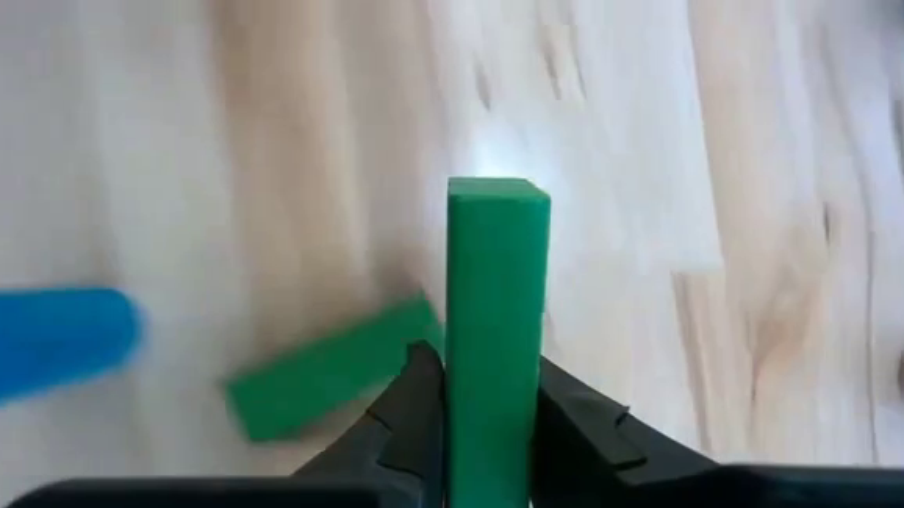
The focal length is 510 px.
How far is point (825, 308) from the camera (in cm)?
19.5
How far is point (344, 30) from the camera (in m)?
0.179
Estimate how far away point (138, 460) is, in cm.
17.5
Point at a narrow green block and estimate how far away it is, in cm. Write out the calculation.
Position in the image: (496, 208)
Edge pixels: (446, 358), (538, 359)
Apparent size = √((538 - 446)² + (359 - 358)²) = 92 px
Physical size ≈ 1.4 cm
Depth = focal length · physical size / apparent size = 510 · 1.4 / 92 = 7.8 cm
